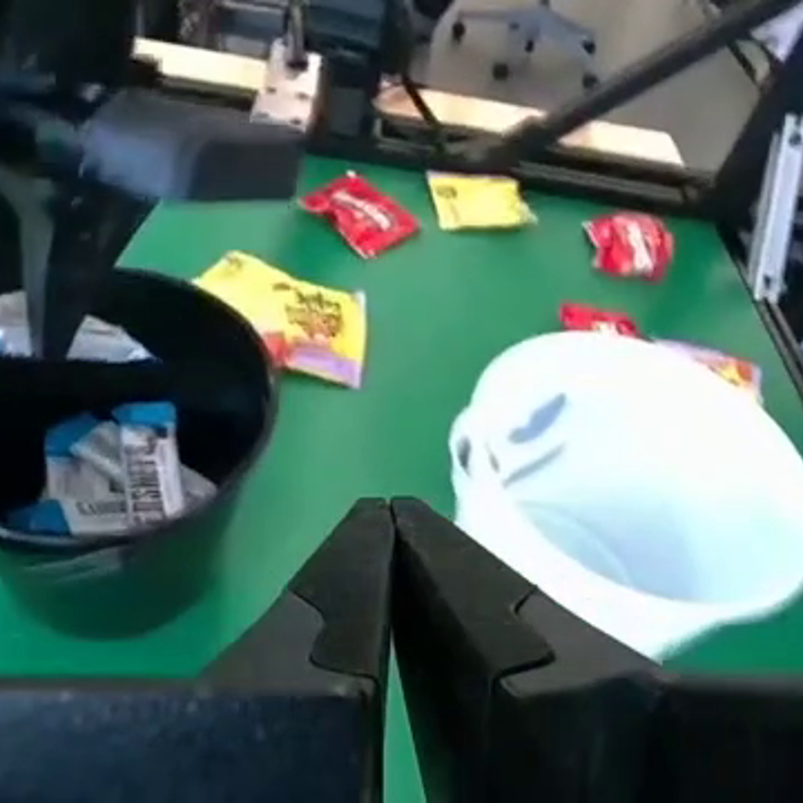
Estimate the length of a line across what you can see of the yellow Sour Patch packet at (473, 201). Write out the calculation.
True span ≈ 7.8 cm
Edge pixels: (433, 201), (523, 201)
Span in the image = 523 - 433 = 90 px
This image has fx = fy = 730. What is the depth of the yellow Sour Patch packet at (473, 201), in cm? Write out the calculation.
Distance = focal length × true span / span in the image = 730 × 7.8 / 90 = 63.3 cm
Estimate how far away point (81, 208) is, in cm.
22.7
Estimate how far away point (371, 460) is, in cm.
42.7
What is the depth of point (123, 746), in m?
0.035
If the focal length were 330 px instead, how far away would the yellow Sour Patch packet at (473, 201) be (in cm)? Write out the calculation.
Distance = focal length × true span / span in the image = 330 × 7.8 / 90 = 28.6 cm
